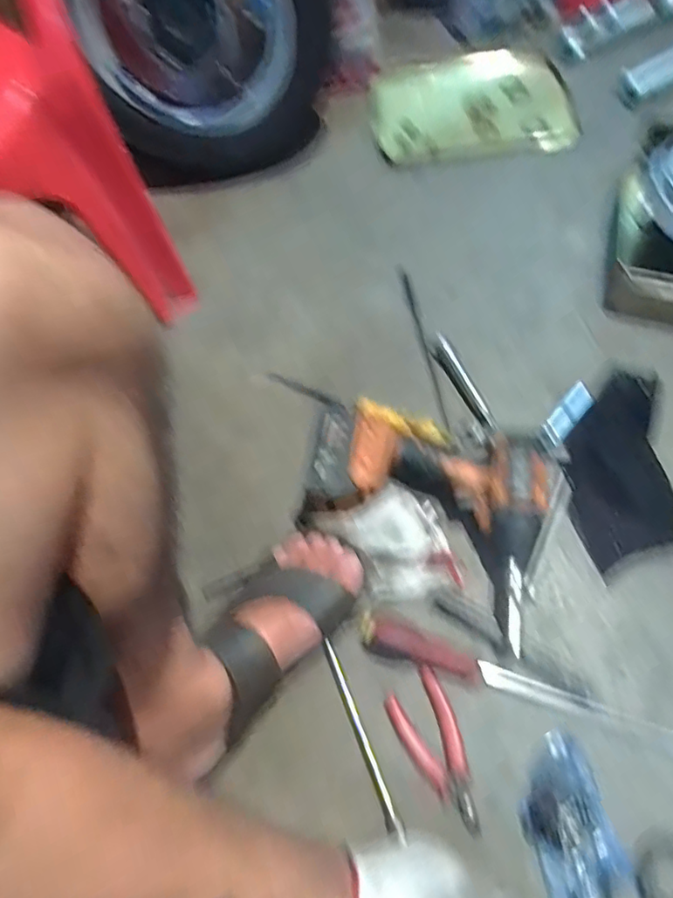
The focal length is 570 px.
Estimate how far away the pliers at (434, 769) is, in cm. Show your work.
Opposite edges: (420, 665), (475, 835)
Physical size across the view: about 16.0 cm
Size in the image = sqrt((475 - 420)^2 + (835 - 665)^2) = 179 px
Depth = focal length * physical size / size in the image = 570 * 16.0 / 179 = 50.9 cm
